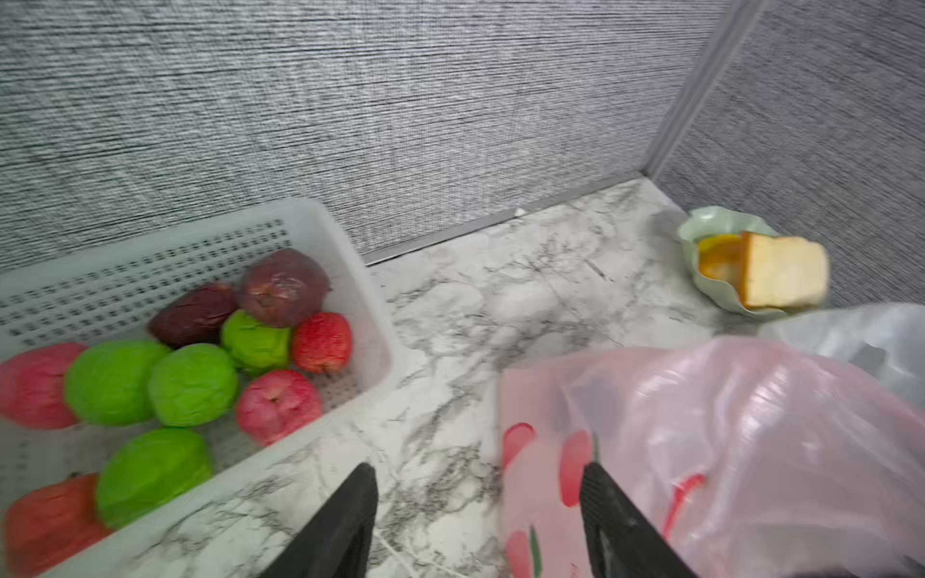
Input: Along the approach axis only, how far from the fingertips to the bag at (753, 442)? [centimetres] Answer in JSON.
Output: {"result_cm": 9.0}
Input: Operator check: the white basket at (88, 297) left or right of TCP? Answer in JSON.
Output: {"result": "left"}
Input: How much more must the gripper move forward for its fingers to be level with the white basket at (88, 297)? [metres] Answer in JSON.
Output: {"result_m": 0.218}
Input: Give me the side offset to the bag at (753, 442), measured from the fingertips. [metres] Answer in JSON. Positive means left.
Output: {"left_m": -0.189}
